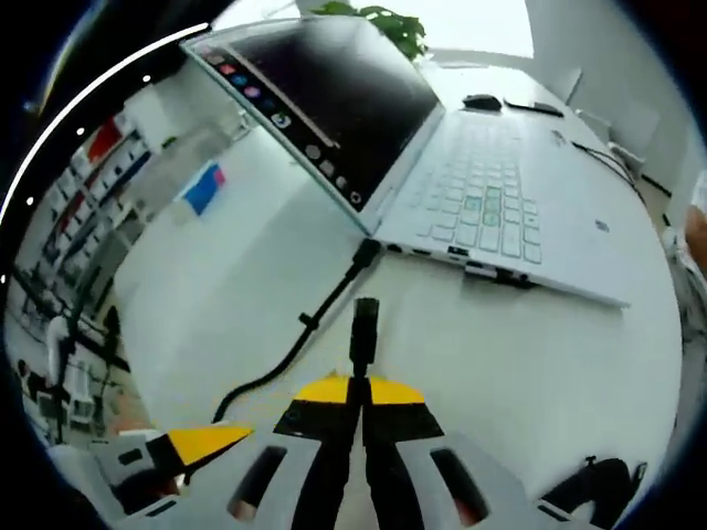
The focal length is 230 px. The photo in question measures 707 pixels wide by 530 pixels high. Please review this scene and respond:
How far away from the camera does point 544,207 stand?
163 millimetres

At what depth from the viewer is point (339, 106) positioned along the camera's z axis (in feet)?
0.58

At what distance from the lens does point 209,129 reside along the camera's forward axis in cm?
67.9

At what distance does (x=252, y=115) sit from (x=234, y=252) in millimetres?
188

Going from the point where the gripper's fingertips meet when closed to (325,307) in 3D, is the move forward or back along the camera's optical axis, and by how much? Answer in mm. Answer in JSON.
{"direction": "forward", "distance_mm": 35}

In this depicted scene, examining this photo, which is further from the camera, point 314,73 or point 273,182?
point 273,182

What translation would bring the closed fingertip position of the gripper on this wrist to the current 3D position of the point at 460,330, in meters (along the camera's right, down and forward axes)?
(0.057, -0.012, 0.018)

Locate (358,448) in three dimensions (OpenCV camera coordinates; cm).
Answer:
(-0.1, 11.3, 11.3)

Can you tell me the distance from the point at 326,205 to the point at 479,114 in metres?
0.33

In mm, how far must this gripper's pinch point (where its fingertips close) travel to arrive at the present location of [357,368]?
21

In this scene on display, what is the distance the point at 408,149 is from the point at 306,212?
14.1cm

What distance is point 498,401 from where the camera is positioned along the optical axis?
10.9 cm

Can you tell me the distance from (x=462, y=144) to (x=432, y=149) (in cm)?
4.4

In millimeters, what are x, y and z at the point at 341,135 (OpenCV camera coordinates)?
(-15, -110, 173)

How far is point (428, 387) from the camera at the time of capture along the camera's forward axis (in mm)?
129

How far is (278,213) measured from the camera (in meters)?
0.29

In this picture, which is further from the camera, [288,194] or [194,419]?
[288,194]

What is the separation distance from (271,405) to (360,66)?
35.4 cm

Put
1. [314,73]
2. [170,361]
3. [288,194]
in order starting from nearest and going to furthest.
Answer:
1. [314,73]
2. [170,361]
3. [288,194]

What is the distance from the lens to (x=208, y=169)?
0.41 meters

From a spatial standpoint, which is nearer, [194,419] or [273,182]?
[194,419]

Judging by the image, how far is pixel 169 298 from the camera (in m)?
0.26

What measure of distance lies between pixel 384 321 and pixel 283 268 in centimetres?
11.7

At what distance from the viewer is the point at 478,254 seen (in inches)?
6.03

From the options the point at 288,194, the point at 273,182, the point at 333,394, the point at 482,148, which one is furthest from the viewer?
the point at 273,182

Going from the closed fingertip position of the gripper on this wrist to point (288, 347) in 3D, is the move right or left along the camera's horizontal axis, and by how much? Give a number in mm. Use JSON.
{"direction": "left", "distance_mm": 66}

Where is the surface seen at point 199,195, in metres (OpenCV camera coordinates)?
(-0.332, -0.146, 0.387)
